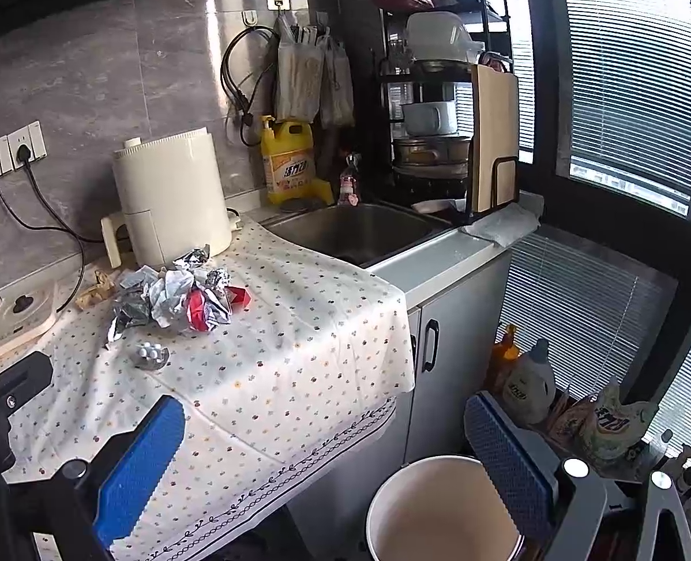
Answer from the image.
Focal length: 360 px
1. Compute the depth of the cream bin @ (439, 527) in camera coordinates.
54.7 cm.
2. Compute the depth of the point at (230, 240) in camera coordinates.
70.1 cm.
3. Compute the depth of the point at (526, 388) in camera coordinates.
87.2 cm.
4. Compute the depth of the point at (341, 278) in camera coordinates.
54.7 cm.
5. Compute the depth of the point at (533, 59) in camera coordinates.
61.8 cm.
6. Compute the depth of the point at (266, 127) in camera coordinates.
82.8 cm.
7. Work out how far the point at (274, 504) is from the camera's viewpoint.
50.5 cm.
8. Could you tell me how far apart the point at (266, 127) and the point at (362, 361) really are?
64.4 cm.
